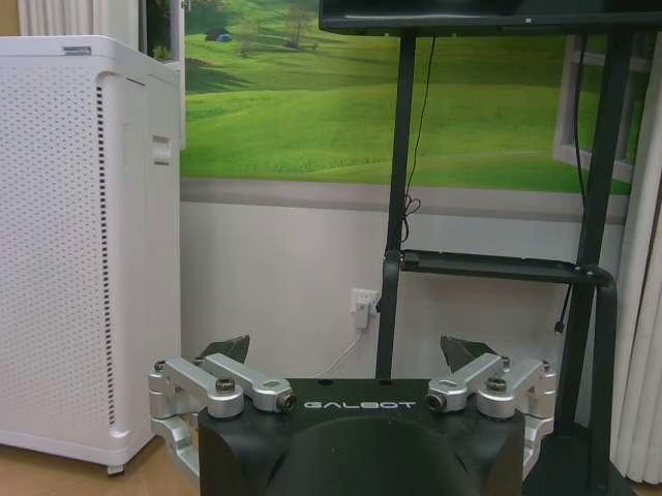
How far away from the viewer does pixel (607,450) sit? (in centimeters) 95
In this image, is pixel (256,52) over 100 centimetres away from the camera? yes
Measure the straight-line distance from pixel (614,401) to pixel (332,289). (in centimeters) 85
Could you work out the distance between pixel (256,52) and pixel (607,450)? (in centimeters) 145
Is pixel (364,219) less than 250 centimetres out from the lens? yes
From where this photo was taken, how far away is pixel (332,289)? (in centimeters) 135
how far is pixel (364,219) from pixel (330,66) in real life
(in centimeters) 48
